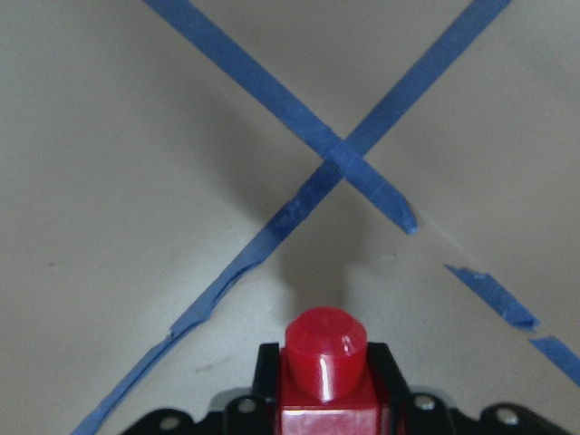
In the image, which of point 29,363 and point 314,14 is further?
point 29,363

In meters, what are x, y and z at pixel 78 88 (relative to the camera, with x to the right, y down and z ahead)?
(-0.076, -0.046, 0.151)

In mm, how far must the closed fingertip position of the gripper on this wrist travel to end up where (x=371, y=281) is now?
43

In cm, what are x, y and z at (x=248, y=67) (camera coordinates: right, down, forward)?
(-1.5, -5.3, 15.0)

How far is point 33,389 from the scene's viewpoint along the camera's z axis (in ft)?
0.641

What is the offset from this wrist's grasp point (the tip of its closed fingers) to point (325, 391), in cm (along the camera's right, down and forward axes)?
(-0.2, -0.6, -3.4)

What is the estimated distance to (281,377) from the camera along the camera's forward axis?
0.137 metres

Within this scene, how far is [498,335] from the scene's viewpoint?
194mm

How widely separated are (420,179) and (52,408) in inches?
7.83

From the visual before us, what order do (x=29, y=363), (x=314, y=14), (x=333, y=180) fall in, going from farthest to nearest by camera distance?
1. (x=29, y=363)
2. (x=333, y=180)
3. (x=314, y=14)

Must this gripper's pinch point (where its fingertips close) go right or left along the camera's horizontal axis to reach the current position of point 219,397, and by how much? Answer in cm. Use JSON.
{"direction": "left", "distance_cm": 4.6}

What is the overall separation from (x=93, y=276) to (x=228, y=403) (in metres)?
0.094

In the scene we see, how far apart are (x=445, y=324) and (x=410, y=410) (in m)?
0.089

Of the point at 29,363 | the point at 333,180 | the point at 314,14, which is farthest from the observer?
the point at 29,363

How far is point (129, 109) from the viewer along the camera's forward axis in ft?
0.504

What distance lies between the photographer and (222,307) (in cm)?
18.3

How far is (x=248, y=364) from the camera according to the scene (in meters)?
0.194

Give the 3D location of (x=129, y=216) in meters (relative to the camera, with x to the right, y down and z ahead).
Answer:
(-0.065, -0.001, 0.168)

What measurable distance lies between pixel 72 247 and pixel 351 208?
0.376 feet

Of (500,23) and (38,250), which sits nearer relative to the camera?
(500,23)

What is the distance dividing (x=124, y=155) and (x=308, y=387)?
0.349 ft

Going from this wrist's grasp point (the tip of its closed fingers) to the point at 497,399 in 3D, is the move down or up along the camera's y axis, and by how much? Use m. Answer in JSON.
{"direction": "down", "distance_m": 0.032}

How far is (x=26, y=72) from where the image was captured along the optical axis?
0.148 metres

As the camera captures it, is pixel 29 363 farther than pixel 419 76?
Yes

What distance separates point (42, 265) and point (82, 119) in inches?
2.55

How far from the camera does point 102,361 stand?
7.52 inches

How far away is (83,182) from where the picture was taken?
0.162 m
